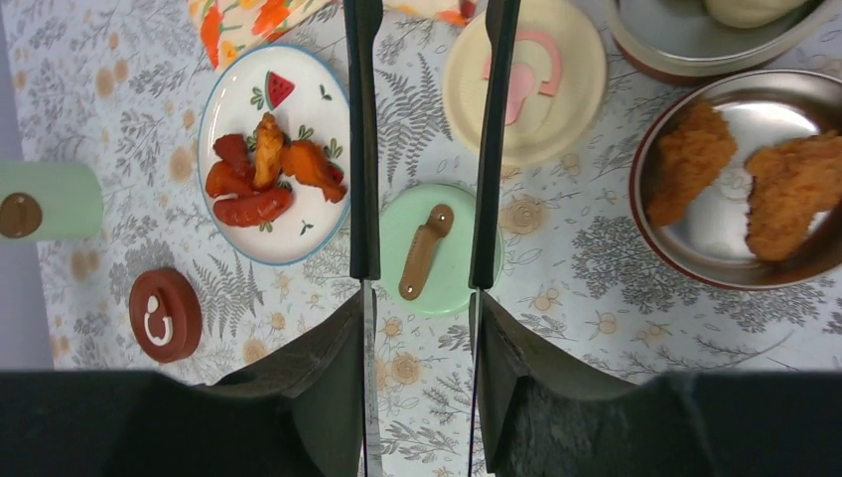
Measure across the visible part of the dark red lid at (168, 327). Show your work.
Physical size ≈ 11.0 cm
Opposite edges: (154, 269), (176, 359)
Apparent size = √((176 − 154)² + (359 − 269)²) = 93 px
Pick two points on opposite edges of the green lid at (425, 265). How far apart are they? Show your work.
Physical size ≈ 10.3 cm
Opposite edges: (423, 314), (429, 184)
Apparent size = √((429 − 423)² + (314 − 184)²) = 130 px
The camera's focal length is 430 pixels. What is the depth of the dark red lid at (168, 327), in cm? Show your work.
Depth = focal length × physical size / apparent size = 430 × 11.0 / 93 = 50.9 cm
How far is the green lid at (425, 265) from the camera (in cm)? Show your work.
Depth = focal length × physical size / apparent size = 430 × 10.3 / 130 = 34.1 cm
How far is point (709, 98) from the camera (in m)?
0.238
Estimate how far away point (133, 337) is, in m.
0.574
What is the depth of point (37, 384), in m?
0.033
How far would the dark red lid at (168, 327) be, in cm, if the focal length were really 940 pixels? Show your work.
Depth = focal length × physical size / apparent size = 940 × 11.0 / 93 = 111.2 cm
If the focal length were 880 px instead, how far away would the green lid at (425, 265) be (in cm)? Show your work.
Depth = focal length × physical size / apparent size = 880 × 10.3 / 130 = 69.7 cm
